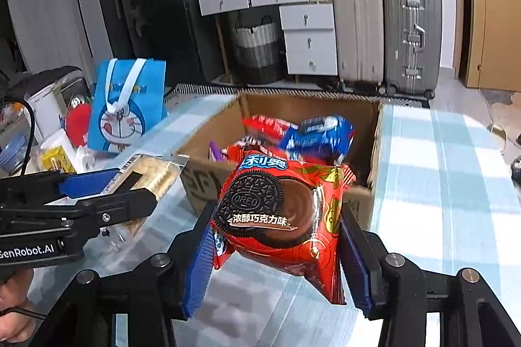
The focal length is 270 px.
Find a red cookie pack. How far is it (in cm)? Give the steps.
Pixel: (277, 213)
Edges: (214, 210), (338, 235)
Span in the image = √((338 − 214)² + (235 − 210)²) = 126 px
True span ≈ 5.1 cm
Distance from the camera = focal length × true span / span in the image = 270 × 5.1 / 126 = 10.9 cm
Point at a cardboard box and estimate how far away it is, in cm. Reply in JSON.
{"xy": [202, 176], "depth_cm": 28.5}
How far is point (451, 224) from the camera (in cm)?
28.0
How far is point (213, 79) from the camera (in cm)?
240.9
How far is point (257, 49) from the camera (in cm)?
205.3
